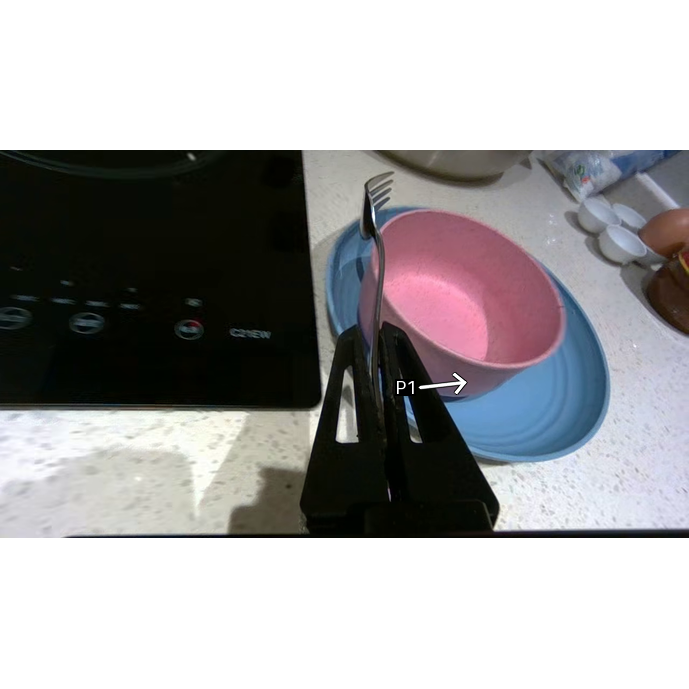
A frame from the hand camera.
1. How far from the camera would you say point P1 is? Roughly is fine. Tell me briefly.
Around 18 centimetres.
